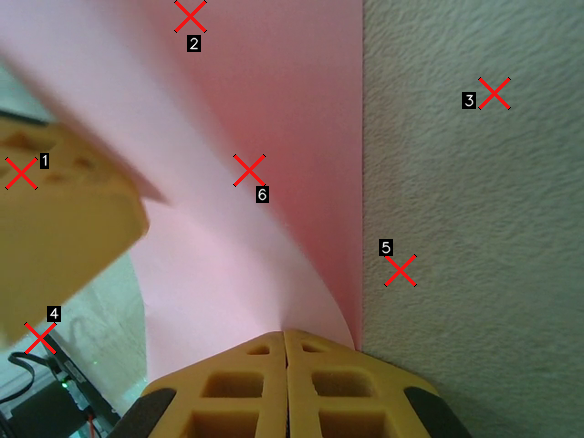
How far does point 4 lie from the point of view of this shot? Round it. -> 47 cm
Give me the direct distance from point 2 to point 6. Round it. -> 3 cm
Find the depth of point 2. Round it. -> 7 cm
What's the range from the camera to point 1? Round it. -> 7 cm
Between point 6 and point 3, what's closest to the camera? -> Point 3
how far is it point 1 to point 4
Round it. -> 50 cm
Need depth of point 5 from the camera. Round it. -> 6 cm
